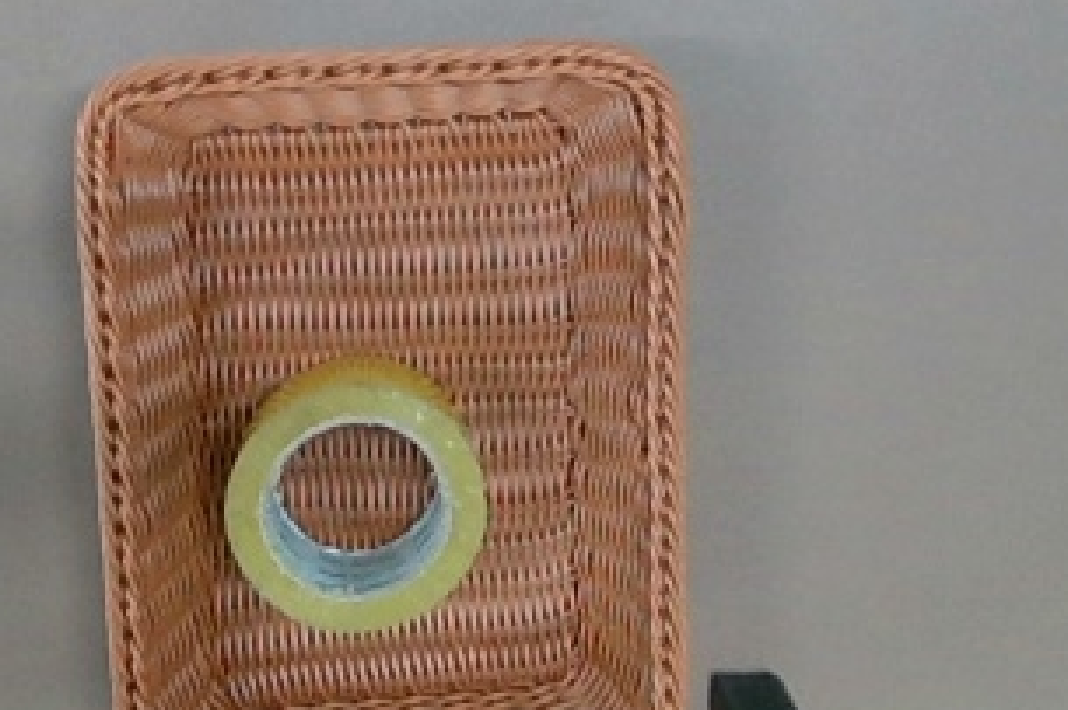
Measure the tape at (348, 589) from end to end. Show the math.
Physical size ≈ 11.5 cm
Opposite edges: (293, 379), (412, 616)
Apparent size = √((412 − 293)² + (616 − 379)²) = 265 px
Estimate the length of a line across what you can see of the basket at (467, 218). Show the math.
Physical size ≈ 24.4 cm
Opposite edges: (98, 454), (682, 432)
Apparent size = √((682 − 98)² + (454 − 432)²) = 584 px
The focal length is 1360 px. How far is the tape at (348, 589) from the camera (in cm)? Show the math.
Depth = focal length × physical size / apparent size = 1360 × 11.5 / 265 = 59.0 cm
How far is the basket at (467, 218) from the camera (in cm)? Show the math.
Depth = focal length × physical size / apparent size = 1360 × 24.4 / 584 = 56.8 cm
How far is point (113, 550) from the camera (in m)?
0.566
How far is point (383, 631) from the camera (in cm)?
63.4
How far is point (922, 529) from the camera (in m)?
0.633
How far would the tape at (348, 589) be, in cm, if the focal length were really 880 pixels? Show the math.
Depth = focal length × physical size / apparent size = 880 × 11.5 / 265 = 38.2 cm
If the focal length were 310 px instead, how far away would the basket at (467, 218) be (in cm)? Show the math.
Depth = focal length × physical size / apparent size = 310 × 24.4 / 584 = 13.0 cm
